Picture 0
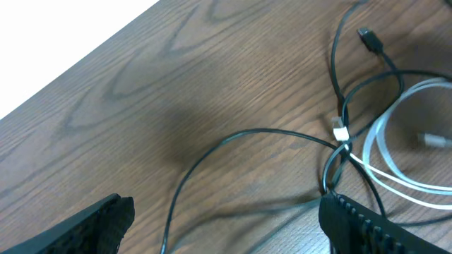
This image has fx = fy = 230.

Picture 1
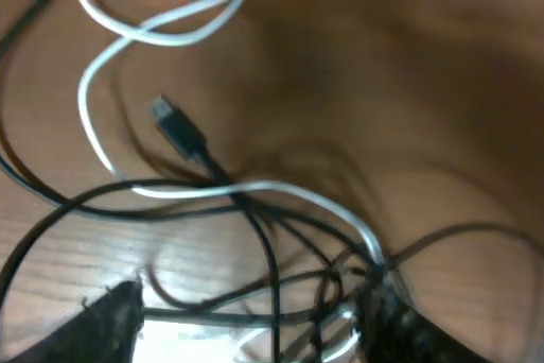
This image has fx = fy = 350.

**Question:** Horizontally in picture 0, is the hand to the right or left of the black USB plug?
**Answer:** Left

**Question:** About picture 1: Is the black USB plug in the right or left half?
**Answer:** Left

